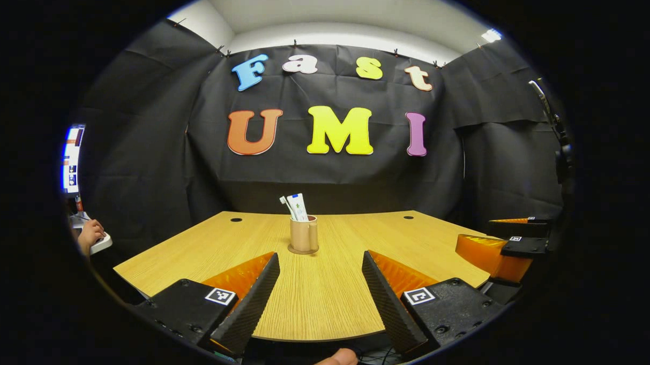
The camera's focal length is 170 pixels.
how far away is point (x=395, y=304) from the camera in this shot Answer: about 6.5 centimetres
What's the camera's distance to point (x=373, y=302)? Answer: about 22.5 centimetres
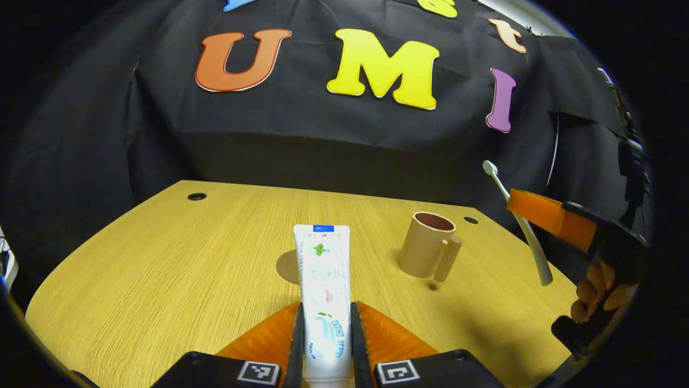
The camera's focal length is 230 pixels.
how far away is point (x=435, y=194) from the camera in this shot Answer: about 73.2 centimetres
What's the camera's distance to point (x=196, y=256)? Answer: about 28.0 centimetres
